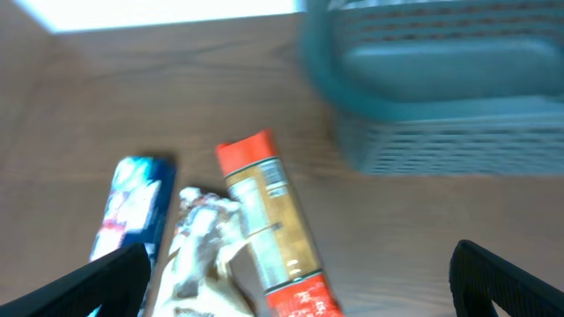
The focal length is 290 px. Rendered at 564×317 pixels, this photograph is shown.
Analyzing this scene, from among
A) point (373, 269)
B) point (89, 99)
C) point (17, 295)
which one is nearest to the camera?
point (373, 269)

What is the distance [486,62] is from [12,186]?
2.829 ft

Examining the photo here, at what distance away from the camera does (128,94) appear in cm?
56.5

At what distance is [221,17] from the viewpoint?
1.972 feet

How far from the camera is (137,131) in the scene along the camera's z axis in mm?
532

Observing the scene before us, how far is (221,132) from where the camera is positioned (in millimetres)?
509

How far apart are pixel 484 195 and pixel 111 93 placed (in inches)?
27.04

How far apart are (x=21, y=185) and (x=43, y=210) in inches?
3.04

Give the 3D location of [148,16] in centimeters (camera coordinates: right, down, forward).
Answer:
(-28.9, -30.5, 60.6)

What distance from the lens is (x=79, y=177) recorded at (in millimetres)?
513

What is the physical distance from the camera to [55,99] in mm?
583

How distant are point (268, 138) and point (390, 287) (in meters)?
0.284

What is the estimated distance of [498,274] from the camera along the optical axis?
0.073 meters

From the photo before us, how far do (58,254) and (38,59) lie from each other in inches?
17.27

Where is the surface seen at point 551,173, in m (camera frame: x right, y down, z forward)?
(0.384, 0.022, 0.407)

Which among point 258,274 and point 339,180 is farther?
point 339,180

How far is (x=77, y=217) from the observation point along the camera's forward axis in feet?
1.595

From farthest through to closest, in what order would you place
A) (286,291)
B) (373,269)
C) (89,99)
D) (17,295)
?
(89,99) > (17,295) > (373,269) > (286,291)

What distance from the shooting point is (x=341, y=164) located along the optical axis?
1.518ft

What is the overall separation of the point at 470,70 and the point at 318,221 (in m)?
0.351

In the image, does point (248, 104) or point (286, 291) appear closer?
point (286, 291)

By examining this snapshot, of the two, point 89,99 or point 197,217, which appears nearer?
point 197,217

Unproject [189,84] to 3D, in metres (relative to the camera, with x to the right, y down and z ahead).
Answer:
(-0.183, -0.145, 0.555)
